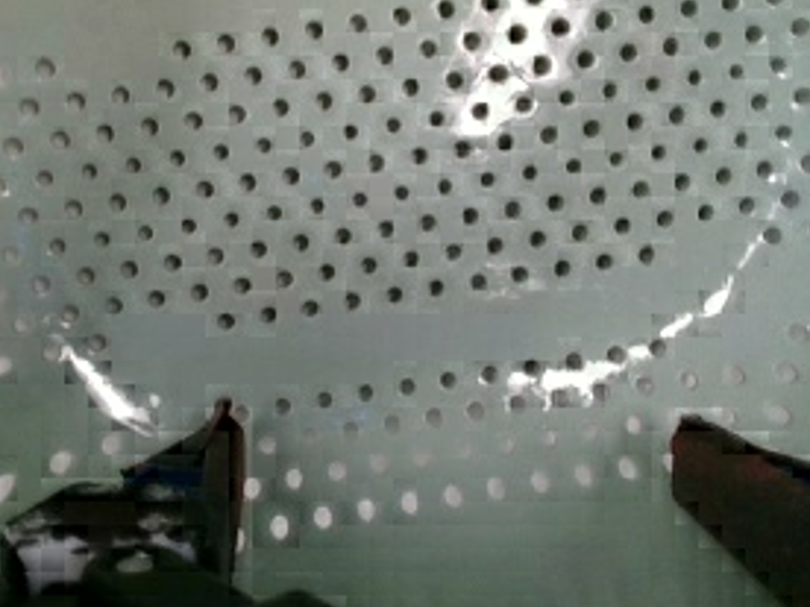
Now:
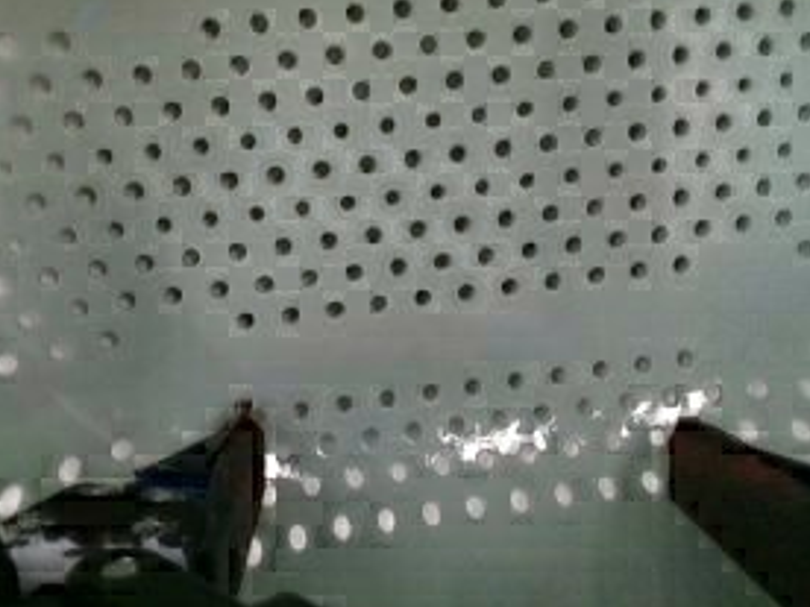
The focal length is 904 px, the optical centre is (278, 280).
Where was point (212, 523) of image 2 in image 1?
on the gripper
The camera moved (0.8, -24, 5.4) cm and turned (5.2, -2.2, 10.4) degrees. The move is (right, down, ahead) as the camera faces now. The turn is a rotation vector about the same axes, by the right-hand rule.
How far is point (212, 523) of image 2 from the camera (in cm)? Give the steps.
Same point in image 1: it moves with the camera, so can't triangulate
Depth by eye ≈ 11.8 cm
